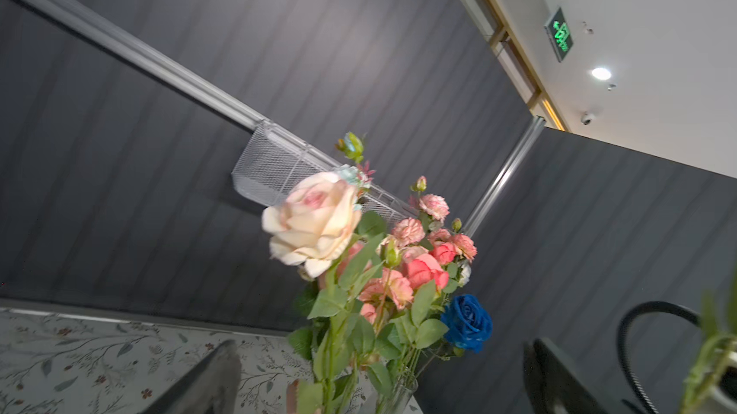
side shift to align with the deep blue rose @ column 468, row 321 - 118 millimeters right
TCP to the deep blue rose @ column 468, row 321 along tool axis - 213 millimeters
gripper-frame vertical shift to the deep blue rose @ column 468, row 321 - 238 millimeters down
